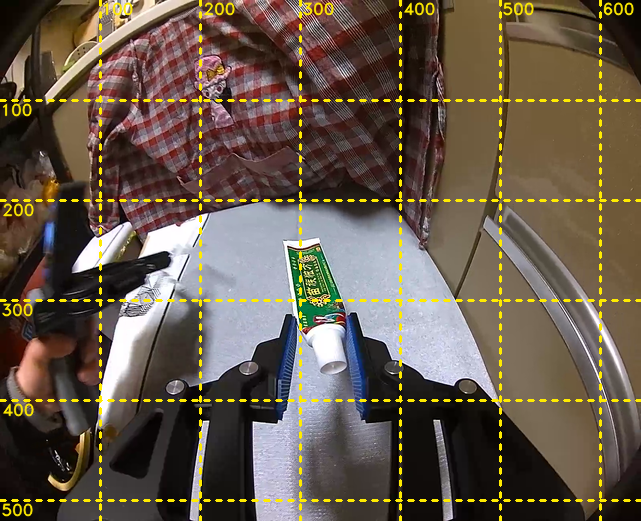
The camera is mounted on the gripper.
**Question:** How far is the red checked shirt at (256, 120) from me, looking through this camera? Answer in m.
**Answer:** roughly 0.327 metres

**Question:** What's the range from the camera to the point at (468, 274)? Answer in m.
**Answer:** roughly 0.232 metres

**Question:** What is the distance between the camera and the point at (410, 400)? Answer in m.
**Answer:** roughly 0.063 metres

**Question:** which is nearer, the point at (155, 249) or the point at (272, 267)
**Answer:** the point at (272, 267)

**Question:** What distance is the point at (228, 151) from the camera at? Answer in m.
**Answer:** roughly 0.424 metres

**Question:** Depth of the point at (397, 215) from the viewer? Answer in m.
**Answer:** roughly 0.392 metres

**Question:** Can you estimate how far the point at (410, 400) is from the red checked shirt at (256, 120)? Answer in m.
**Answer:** roughly 0.393 metres

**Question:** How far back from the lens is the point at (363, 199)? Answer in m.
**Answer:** roughly 0.442 metres

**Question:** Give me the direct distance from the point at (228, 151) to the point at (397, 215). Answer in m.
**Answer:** roughly 0.339 metres

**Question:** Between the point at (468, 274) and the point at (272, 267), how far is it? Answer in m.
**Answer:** roughly 0.255 metres

